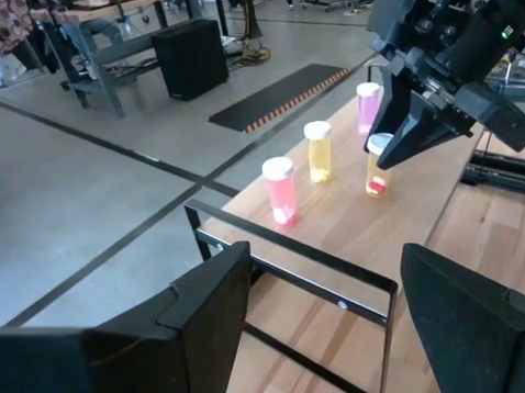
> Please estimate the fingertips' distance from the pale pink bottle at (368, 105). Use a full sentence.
The distance separating the pale pink bottle at (368, 105) from the fingertips is 14.2 in.
